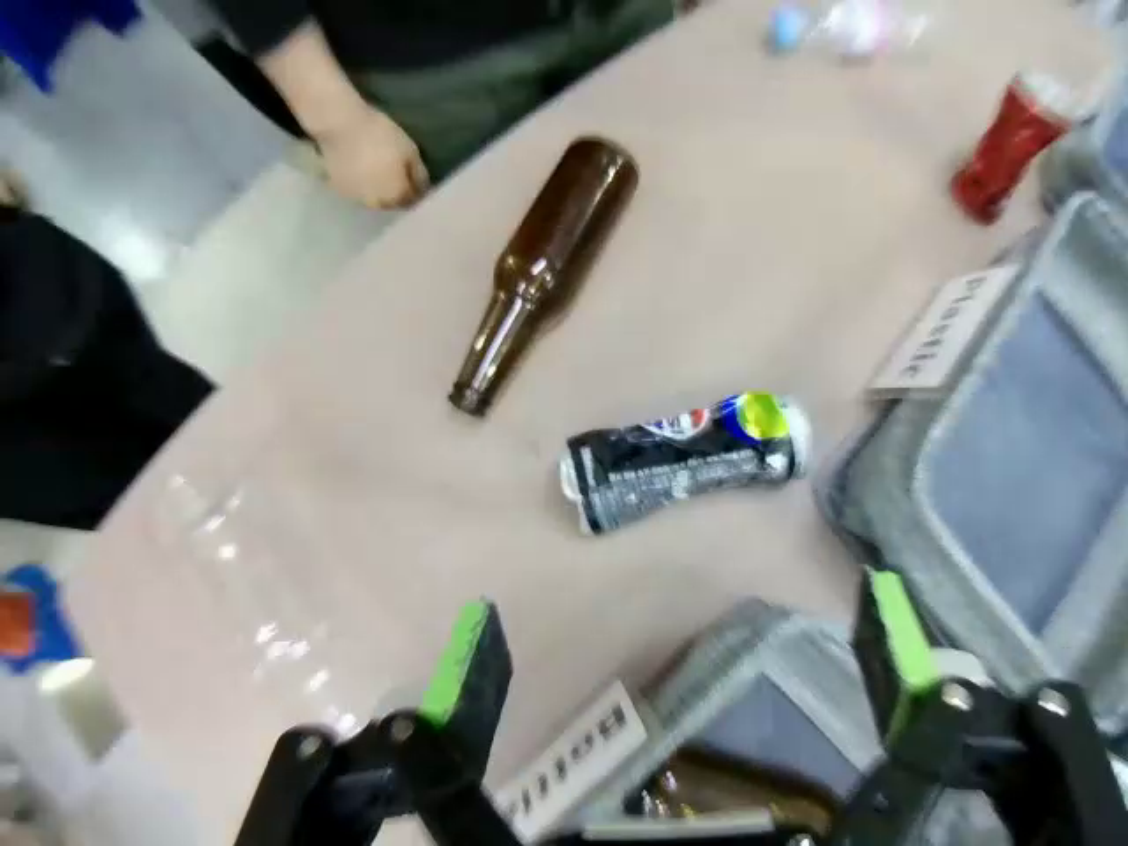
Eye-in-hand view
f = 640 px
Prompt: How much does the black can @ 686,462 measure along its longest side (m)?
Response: 0.137 metres

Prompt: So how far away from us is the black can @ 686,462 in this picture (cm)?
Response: 33.2 centimetres

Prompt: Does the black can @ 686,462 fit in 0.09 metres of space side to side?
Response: Yep

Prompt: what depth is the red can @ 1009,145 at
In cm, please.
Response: 33.9 centimetres

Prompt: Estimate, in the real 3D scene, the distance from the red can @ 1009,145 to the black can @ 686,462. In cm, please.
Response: 32.9 centimetres

